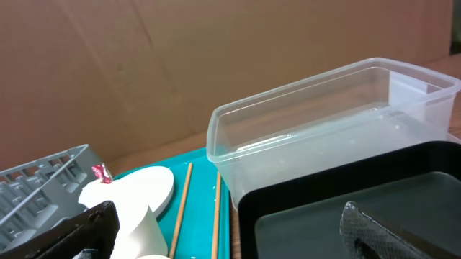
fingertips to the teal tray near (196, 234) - 5 centimetres to the left / 20 centimetres down / 17 centimetres forward.
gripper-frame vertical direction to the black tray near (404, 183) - Down.
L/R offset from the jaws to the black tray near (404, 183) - 22 centimetres to the right.
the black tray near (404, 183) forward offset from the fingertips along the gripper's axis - 16 centimetres.
